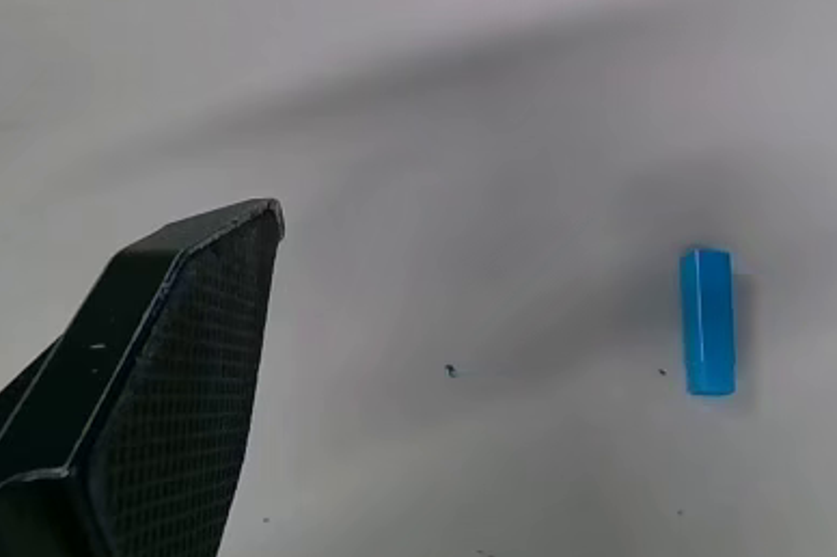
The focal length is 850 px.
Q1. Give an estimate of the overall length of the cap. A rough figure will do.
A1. 35 millimeters

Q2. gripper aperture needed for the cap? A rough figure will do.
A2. 12 millimeters

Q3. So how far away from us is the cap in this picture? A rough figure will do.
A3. 193 millimeters

